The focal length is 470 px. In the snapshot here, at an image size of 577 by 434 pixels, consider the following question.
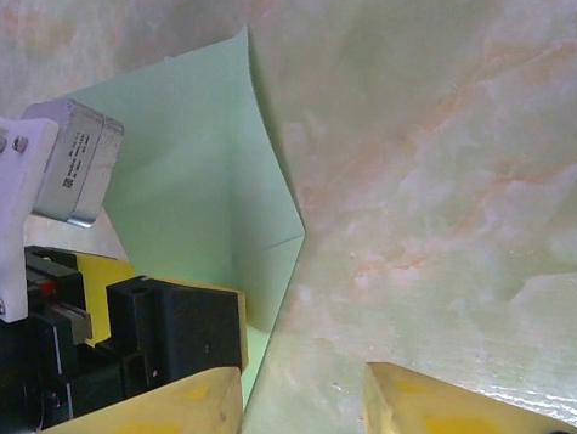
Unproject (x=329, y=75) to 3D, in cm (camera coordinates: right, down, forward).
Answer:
(1.6, -5.5, 18.4)

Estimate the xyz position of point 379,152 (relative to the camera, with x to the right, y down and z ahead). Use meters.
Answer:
(0.033, -0.023, 0.171)

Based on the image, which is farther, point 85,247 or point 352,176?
point 85,247

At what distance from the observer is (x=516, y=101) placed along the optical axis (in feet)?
0.448

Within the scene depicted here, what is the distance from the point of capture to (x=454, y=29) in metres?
0.147

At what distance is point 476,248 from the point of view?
0.149m

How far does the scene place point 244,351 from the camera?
20.4cm

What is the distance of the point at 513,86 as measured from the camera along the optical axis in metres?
0.137

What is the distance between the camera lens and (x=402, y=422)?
6.8cm

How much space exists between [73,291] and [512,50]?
0.171 meters

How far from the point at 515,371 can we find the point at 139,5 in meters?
0.273

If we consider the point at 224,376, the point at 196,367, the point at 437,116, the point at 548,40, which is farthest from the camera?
the point at 196,367

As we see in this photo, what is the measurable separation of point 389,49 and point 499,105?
0.148ft

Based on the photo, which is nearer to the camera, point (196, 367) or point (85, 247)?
point (196, 367)

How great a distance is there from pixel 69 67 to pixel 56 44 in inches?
1.33

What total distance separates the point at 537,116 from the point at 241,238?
0.141 meters

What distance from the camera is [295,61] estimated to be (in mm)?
196

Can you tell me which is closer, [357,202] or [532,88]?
[532,88]

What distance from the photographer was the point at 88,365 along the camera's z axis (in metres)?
0.159

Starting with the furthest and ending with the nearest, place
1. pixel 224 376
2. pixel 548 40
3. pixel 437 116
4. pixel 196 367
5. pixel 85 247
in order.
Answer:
pixel 85 247, pixel 196 367, pixel 437 116, pixel 548 40, pixel 224 376

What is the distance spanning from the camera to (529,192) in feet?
0.448

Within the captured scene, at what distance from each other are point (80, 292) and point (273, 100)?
0.111m

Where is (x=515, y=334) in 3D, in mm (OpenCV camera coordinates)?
(69, 36, 143)
